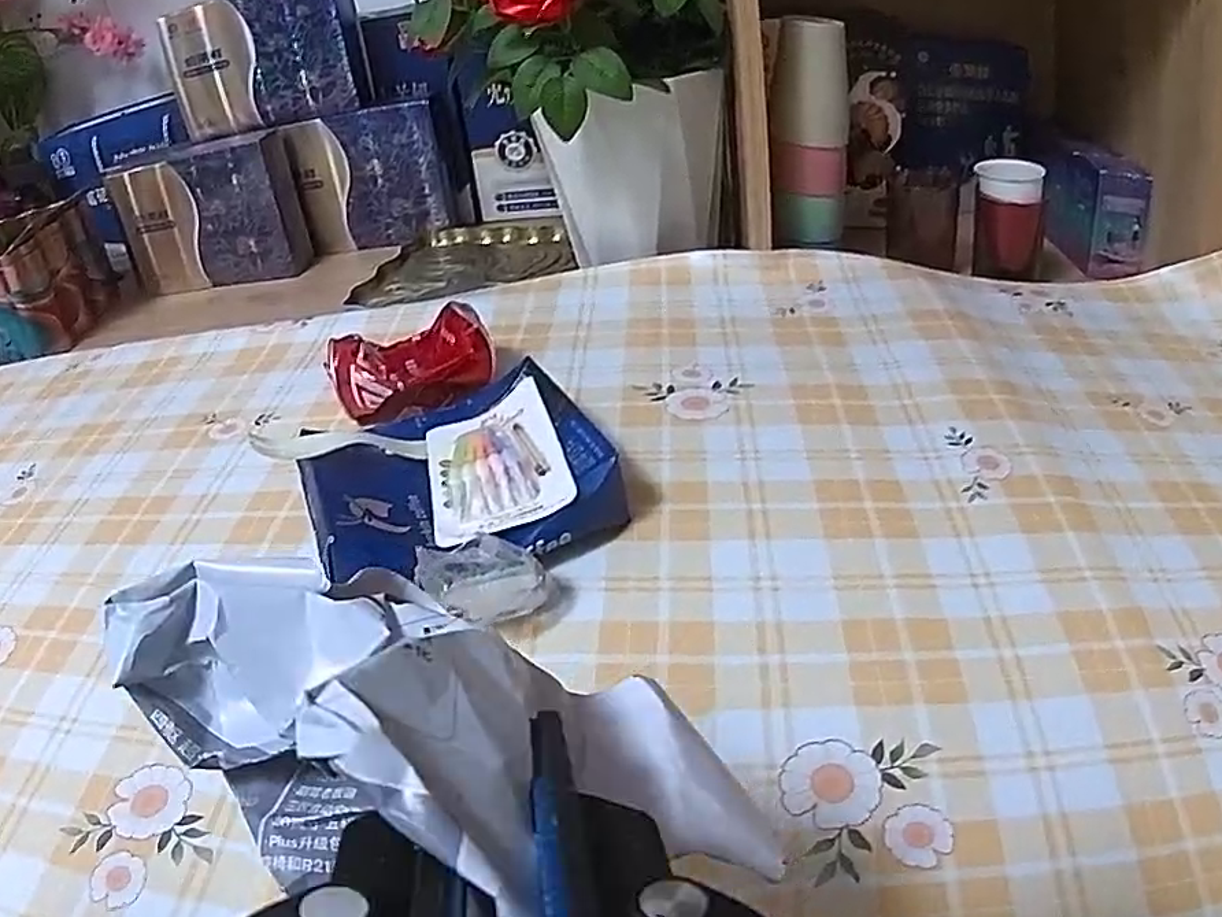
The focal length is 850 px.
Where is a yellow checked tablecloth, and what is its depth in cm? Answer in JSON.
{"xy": [971, 620], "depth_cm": 32.6}
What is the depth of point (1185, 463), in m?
0.379
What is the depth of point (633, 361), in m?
0.549
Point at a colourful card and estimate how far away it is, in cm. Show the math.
Pixel: (465, 483)
Edges: (431, 485), (558, 437)
Apparent size = √((558 - 431)² + (485 - 437)²) = 136 px
Actual size ≈ 6.9 cm
Distance from the camera = focal length · actual size / apparent size = 850 · 6.9 / 136 = 43.1 cm
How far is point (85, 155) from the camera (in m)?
0.944
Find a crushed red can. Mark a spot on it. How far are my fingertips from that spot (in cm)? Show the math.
Where the fingertips would meet: pixel (499, 770), depth ≈ 12.9 cm
Crushed red can: pixel (410, 366), depth ≈ 50.6 cm
Ahead = object depth - fingertip depth = 50.6 - 12.9 = 37.7 cm
Right of the fingertips ≈ -5.1 cm
Down from the fingertips ≈ -14.0 cm
Total distance = √(ahead² + right² + down²) = √(37.7² + (-5.1)² + (-14.0)²) = 40.5 cm
